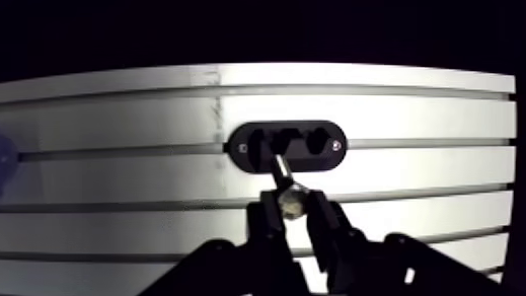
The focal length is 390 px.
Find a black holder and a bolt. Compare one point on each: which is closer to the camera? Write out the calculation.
Black holder: at (328, 157), depth ≈ 32.6 cm
Bolt: at (285, 180), depth ≈ 18.7 cm
Depths: 18.7 < 32.6
Answer: bolt
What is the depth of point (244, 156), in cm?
32.9
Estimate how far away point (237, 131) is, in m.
0.329
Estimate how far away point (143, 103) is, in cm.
33.2
